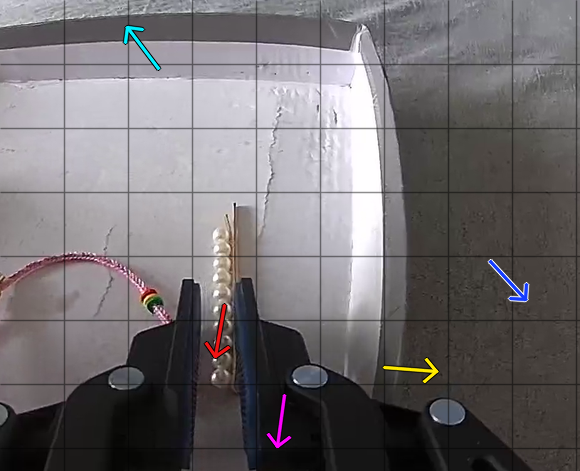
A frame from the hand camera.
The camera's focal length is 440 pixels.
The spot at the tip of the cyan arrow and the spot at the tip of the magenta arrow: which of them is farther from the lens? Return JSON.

{"value": "spot at the tip of the cyan arrow"}

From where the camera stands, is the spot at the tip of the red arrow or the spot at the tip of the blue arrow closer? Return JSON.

{"value": "spot at the tip of the red arrow"}

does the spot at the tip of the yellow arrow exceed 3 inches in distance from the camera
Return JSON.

{"value": true}

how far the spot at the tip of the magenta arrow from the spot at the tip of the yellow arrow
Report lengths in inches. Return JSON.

{"value_in": 3.2}

